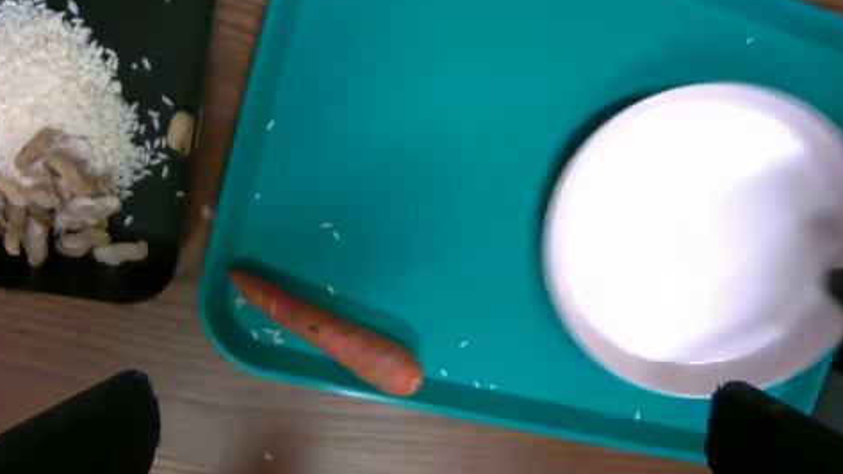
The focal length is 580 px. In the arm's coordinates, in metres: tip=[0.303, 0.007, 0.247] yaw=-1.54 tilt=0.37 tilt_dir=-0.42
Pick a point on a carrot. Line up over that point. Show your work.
Carrot: pixel (325, 334)
Spot straight below the gripper: (362, 202)
Offset right in the picture ≈ -0.022 m
Offset up in the picture ≈ -0.071 m
Picture right, in the arm's axes = (cos(yaw), sin(yaw)) = (cos(-1.54), sin(-1.54)) = (0.031, -1.000)
Picture up, in the arm's axes = (-sin(yaw), cos(yaw)) = (1.000, 0.031)
Move = offset right × picture right + offset up × picture up = -0.022 × (0.031, -1.000) + (-0.071) × (1.000, 0.031) = (-0.072, 0.020) m
Goal = tip + move = (0.303, 0.007) + (-0.072, 0.020) = (0.231, 0.027) m
Length of the move = √((-0.072)² + 0.020²) = 0.075 m
Lined up to begin with (within 0.02 m)? 0.075 ≥ 0.02, so no
